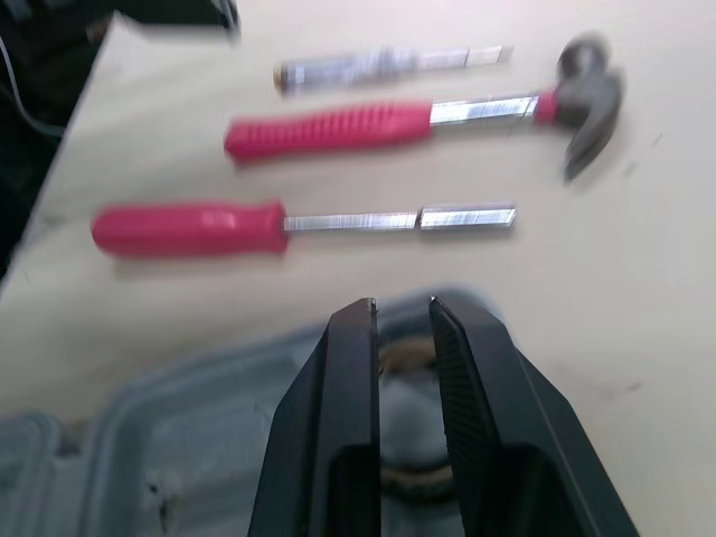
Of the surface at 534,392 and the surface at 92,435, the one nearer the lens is the surface at 534,392.
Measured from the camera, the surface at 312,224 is 20.1cm away.
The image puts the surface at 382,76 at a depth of 25.5cm.
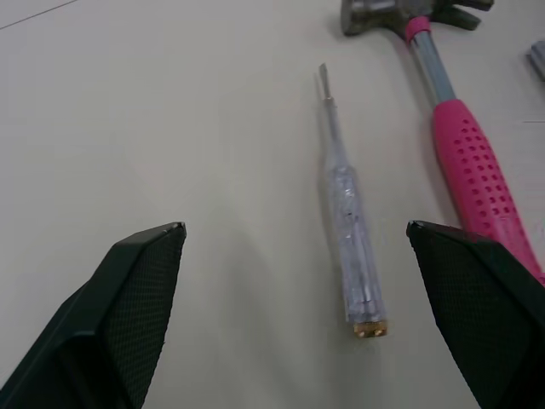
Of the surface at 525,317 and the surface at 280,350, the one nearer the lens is the surface at 525,317.
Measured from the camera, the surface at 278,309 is 12.7cm away.
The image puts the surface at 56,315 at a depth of 5.9cm.
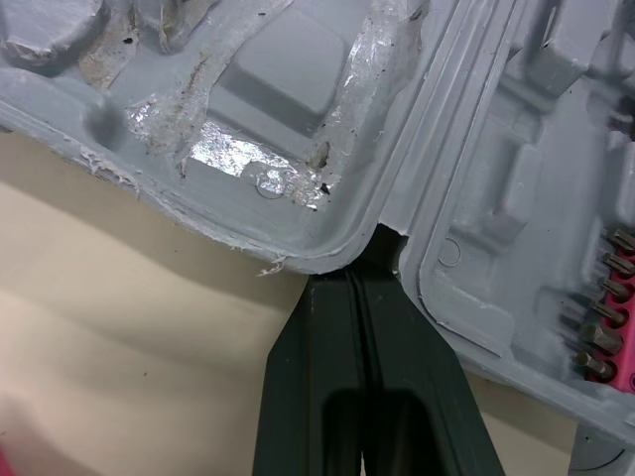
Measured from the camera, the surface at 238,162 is 9.9cm away.
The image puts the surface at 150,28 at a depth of 9.7cm.
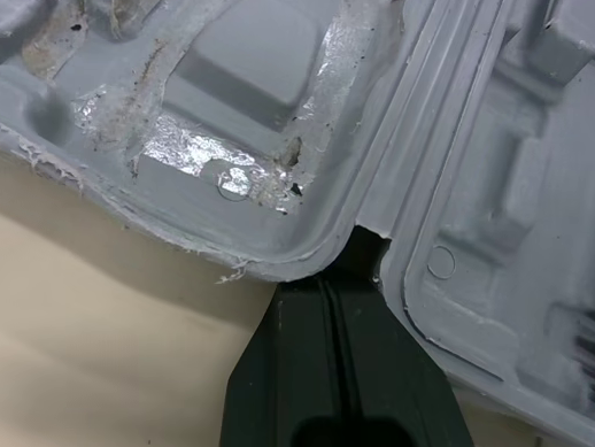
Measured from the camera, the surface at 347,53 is 11.3cm away.
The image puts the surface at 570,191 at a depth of 13.0cm.
